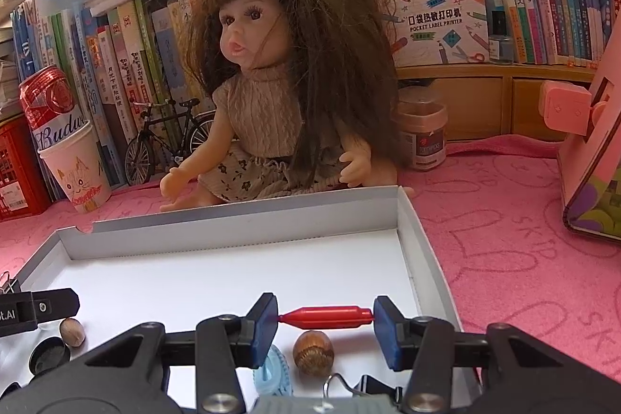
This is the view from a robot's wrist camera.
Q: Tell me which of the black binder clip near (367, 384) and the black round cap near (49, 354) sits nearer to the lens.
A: black binder clip
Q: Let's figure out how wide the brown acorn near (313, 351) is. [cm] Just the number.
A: 1.9
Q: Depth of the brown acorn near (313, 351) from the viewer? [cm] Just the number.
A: 15.2
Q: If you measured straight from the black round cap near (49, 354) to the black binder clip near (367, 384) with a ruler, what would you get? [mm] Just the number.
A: 196
